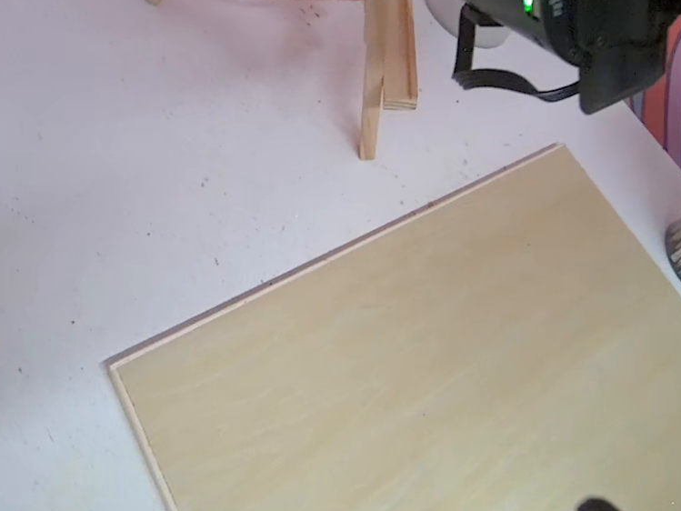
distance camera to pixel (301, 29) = 52.4 centimeters
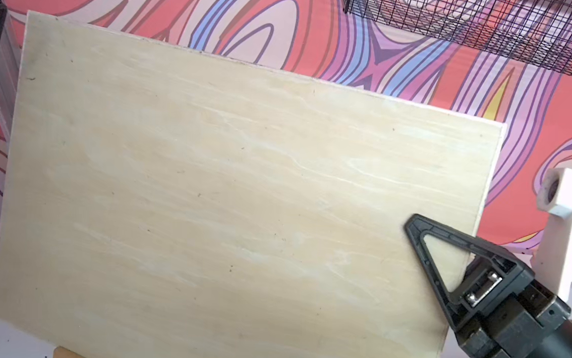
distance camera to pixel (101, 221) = 33.7 centimeters
